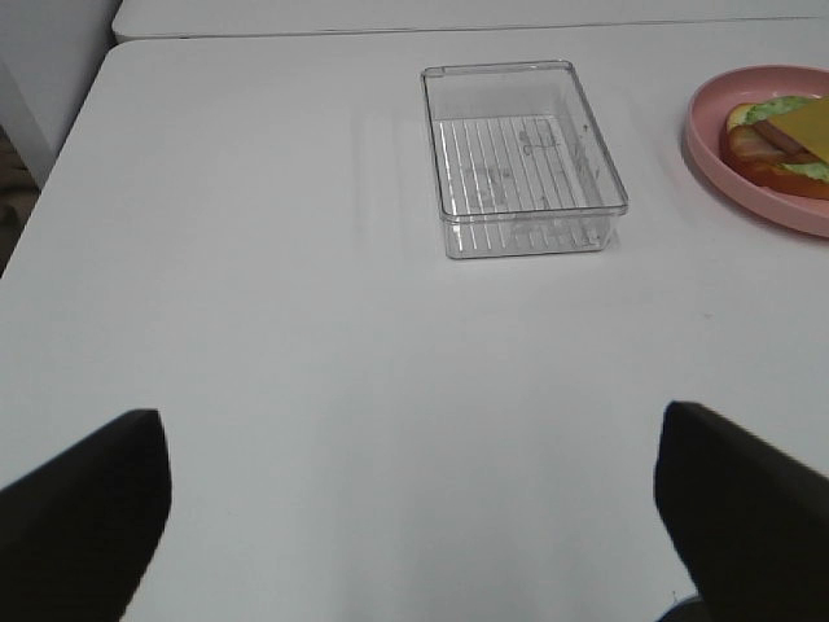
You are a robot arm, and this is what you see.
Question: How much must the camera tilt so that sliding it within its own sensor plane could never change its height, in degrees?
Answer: 38 deg

